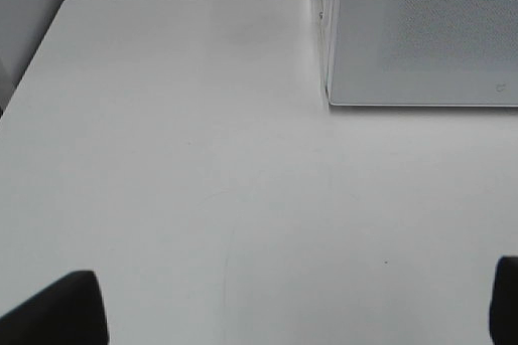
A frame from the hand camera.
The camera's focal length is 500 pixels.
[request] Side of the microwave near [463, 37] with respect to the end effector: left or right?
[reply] right
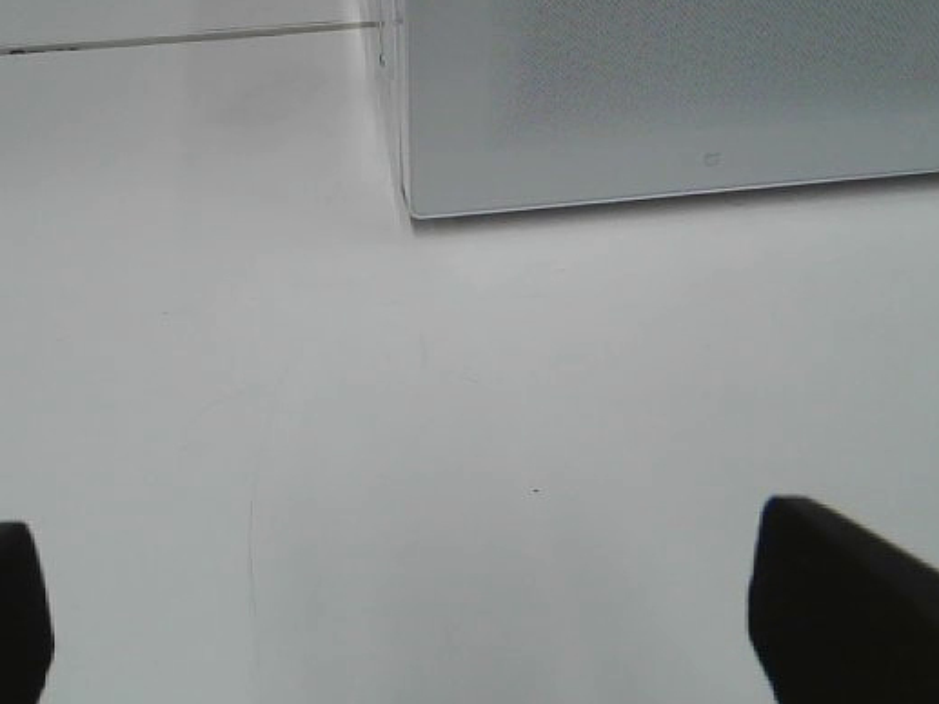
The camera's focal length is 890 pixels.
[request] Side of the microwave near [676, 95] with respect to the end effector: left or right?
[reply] right
